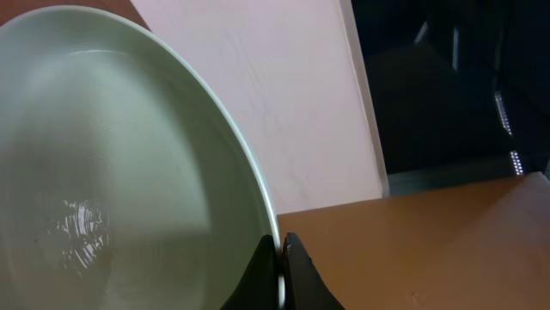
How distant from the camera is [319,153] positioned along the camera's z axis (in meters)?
0.795

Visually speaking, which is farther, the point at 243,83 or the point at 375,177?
the point at 375,177

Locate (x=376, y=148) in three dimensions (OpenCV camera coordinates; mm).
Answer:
(293, -15, 784)

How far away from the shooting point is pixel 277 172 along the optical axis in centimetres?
85.2

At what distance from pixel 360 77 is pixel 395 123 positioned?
1.000 feet

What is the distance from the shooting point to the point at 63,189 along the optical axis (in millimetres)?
130

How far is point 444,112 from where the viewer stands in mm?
867

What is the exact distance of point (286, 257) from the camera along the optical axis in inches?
2.95

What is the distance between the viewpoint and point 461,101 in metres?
0.855

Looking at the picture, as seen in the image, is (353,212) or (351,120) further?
(353,212)

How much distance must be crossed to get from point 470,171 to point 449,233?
0.835ft

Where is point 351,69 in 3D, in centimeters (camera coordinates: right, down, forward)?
(17.6, -18.9, 62.3)

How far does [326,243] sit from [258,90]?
52.0 centimetres

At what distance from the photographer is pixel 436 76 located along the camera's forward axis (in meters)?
0.798

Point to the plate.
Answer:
(113, 172)

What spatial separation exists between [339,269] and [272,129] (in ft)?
1.450

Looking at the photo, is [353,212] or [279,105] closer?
[279,105]

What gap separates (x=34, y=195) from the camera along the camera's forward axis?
5.14 inches
